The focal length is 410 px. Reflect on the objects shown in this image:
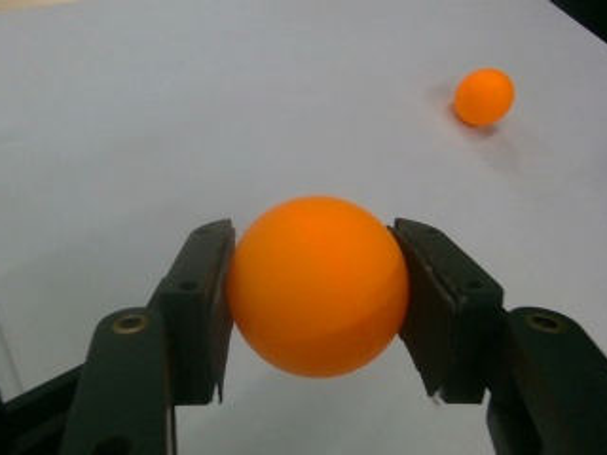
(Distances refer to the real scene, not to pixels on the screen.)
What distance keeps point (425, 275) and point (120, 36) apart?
0.281m

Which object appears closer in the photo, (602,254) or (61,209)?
(61,209)

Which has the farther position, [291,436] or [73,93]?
[73,93]

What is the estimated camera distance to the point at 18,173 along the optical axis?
0.200 meters

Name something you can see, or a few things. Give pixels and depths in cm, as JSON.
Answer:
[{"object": "orange ball", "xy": [317, 285], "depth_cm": 6.8}]

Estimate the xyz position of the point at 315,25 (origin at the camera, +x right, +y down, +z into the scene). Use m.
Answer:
(0.010, -0.165, 0.337)

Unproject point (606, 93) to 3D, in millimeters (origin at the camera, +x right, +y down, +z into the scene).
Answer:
(282, -125, 404)

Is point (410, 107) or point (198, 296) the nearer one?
point (198, 296)

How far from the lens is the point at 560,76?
399mm

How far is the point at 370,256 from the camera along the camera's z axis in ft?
0.233

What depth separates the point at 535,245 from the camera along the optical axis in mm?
274

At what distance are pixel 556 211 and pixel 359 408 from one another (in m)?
0.207

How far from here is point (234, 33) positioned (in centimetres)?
30.4

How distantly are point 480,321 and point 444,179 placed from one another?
0.231m

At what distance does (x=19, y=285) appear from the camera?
17.3 centimetres

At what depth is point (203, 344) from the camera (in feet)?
0.231

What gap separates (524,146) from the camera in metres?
0.326

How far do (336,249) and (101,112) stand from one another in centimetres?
21.8
